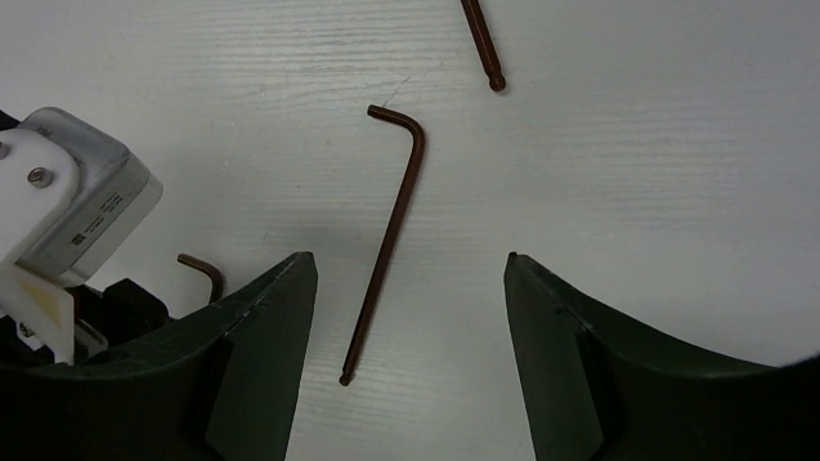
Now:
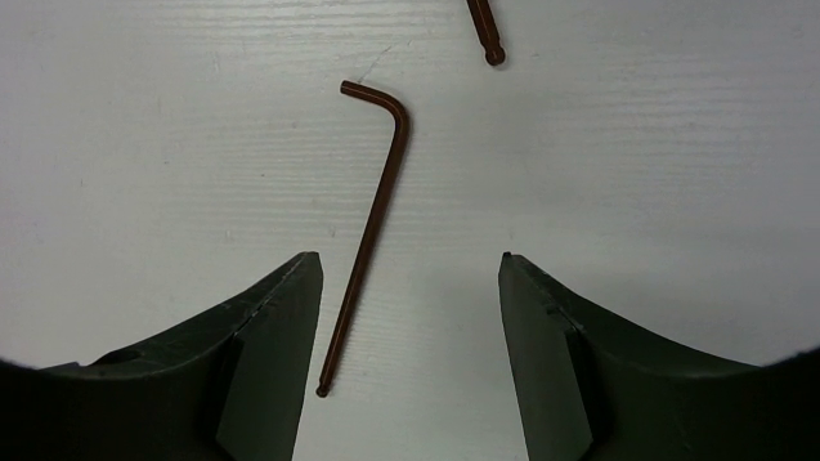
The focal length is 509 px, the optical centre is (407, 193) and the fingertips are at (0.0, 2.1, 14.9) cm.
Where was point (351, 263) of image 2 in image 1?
[373, 263]
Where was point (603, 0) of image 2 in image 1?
[587, 37]
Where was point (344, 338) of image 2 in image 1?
[365, 330]
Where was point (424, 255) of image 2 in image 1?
[437, 255]
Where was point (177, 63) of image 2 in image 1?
[229, 92]
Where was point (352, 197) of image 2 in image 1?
[375, 205]
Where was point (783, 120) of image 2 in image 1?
[743, 135]
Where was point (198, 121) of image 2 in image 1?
[245, 140]
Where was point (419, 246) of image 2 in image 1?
[433, 247]
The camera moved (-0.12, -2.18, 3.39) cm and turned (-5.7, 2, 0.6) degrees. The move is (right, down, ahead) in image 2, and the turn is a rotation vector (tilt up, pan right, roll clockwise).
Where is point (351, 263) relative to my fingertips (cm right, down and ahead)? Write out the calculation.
In image 1: (373, 263)
Lens distortion: small
With the camera's turn undone = (373, 263) rotated by (5.7, -2, -0.6) degrees = (356, 213)
Shift in y = 213 - 263 = -50 px
Pixels from centre = 213 - 193 = 20 px
Depth = (focal length * move down - pixels from centre * move ahead) / shift = (509 * (-2.18) - 20 * 3.39) / (-50) = (-1109.62 - 67.8) / (-50) = -1177.42 / (-50) = 23.5 cm
Right of the camera = (x - centre x) * depth / focal length = (351 - 407) * 23.5 / 509 = -2.6 cm
Down from the camera = (y - centre y) * depth / focal length = (263 - 193) * 23.5 / 509 = 3.2 cm
From the fingertips = (right, down, depth) - fingertips = (-2.6, 3.2, 23.5) - (0.0, 2.1, 14.9) = (-2.6, 1.1, 8.6) cm
Between the fingers? no
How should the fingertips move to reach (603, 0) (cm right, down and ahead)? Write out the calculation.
In image 1: (587, 37)
Lens distortion: small
With the camera's turn undone = (587, 37) rotated by (5.7, -2, -0.6) degrees = (571, -20)
Shift in x = 571 - 603 = -32 px
Pixels from centre = 571 - 407 = 164 px
Depth = (focal length * move right - pixels from centre * move ahead) / shift = (509 * (-0.12) - 164 * 3.39) / (-32) = (-61.08 - 555.96) / (-32) = -617.04 / (-32) = 19.3 cm
Right of the camera = (x - centre x) * depth / focal length = (603 - 407) * 19.3 / 509 = 7.4 cm
Down from the camera = (y - centre y) * depth / focal length = (0 - 193) * 19.3 / 509 = -7.3 cm
From the fingertips = (right, down, depth) - fingertips = (7.4, -7.3, 19.3) - (0.0, 2.1, 14.9) = (7.4, -9.4, 4.4) cm
Between the fingers? no
